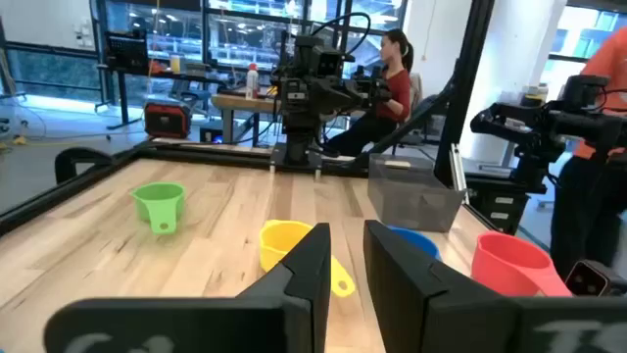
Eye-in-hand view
Prompt: Moving the dark grey basket near (416, 205) horizontally to reach the red cup near (514, 277): right or left?
Response: right

Prompt: The yellow cup near (281, 233) fixed: must the gripper move left to align with it?
Response: yep

Prompt: Vertical direction only, in the image: which way is the red cup near (514, 277) from the dark grey basket near (416, 205), up or down?
Response: down

